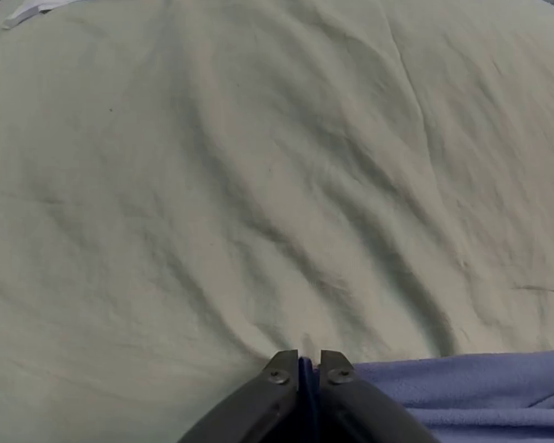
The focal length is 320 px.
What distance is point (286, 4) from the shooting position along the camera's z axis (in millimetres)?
264

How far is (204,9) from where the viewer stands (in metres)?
0.258

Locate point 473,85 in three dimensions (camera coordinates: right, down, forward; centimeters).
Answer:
(15.9, -11.2, 20.8)

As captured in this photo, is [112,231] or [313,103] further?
[313,103]

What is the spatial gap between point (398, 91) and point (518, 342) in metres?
0.173

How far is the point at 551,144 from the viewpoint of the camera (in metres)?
0.180

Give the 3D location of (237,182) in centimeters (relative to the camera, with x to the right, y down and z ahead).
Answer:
(-2.0, -2.0, 15.5)

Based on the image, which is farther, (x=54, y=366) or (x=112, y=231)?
(x=112, y=231)

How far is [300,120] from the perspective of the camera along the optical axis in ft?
0.580

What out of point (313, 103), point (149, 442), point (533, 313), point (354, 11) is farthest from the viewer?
point (354, 11)

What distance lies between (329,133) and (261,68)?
0.076 meters

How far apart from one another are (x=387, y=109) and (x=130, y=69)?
0.190 metres

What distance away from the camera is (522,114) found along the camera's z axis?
19.5 centimetres

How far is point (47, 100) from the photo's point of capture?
19.7 cm

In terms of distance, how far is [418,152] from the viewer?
167mm

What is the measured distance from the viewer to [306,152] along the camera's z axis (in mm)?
165

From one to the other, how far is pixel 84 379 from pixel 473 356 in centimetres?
16.6

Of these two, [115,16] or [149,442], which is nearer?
[149,442]

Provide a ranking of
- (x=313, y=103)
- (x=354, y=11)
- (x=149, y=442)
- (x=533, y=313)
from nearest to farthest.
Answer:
(x=149, y=442), (x=533, y=313), (x=313, y=103), (x=354, y=11)

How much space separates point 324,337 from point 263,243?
0.158ft

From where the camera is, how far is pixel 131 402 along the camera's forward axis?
105 millimetres

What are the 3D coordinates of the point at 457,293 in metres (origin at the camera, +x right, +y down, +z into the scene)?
(0.082, 0.034, 0.127)

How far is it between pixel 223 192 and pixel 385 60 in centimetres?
16.8
